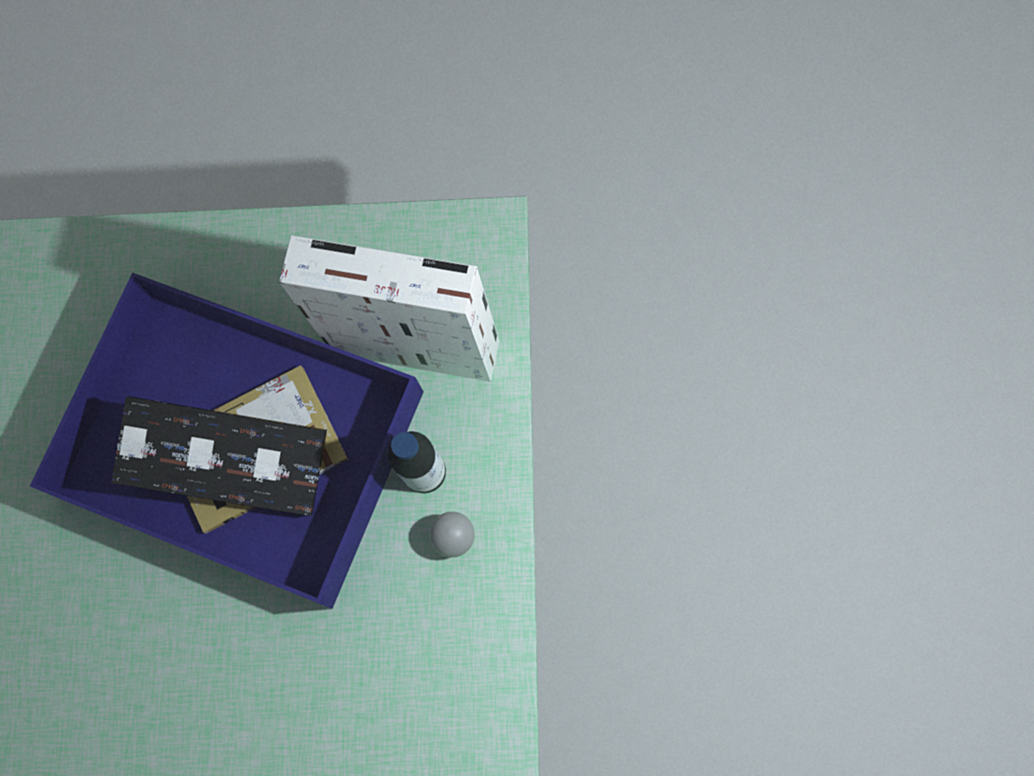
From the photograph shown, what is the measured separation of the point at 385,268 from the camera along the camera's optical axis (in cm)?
145.0

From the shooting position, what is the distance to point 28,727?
1.64 m

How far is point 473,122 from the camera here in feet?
8.32

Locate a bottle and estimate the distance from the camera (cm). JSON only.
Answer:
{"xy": [416, 461], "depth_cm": 154.7}

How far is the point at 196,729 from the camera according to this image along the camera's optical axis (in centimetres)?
162.6

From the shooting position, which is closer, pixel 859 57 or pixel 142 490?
pixel 142 490

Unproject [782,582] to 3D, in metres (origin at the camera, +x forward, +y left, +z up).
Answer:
(2.274, -0.459, -0.335)

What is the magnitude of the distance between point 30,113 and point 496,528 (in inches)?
59.83

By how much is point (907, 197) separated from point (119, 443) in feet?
4.96

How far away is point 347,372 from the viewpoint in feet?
5.66

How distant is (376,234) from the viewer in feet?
5.82

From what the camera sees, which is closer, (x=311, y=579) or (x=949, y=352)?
(x=311, y=579)

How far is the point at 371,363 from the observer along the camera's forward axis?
5.410 ft

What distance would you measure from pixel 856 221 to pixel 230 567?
137.7cm

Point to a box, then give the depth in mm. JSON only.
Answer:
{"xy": [219, 456], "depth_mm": 1644}

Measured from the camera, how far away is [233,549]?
1.68m

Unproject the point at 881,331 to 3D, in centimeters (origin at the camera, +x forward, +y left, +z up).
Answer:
(237.3, -65.5, 10.2)

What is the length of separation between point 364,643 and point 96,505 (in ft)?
1.30

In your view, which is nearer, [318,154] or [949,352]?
[949,352]
